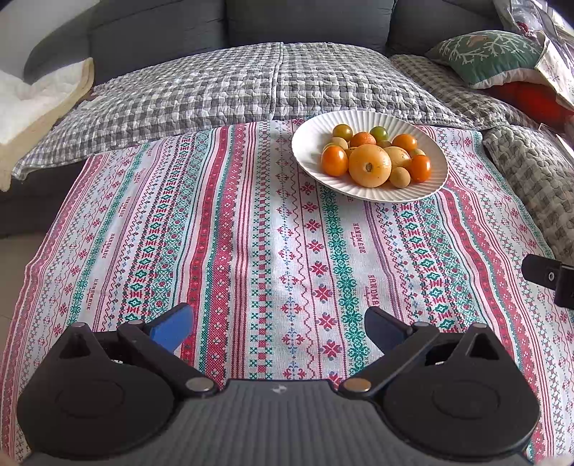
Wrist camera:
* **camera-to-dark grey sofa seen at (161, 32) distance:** 66.0 cm
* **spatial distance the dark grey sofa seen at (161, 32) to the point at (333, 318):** 104.8 cm
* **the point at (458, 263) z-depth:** 24.5 cm
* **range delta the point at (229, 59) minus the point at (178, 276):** 33.1 cm
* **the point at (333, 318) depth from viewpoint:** 22.9 cm
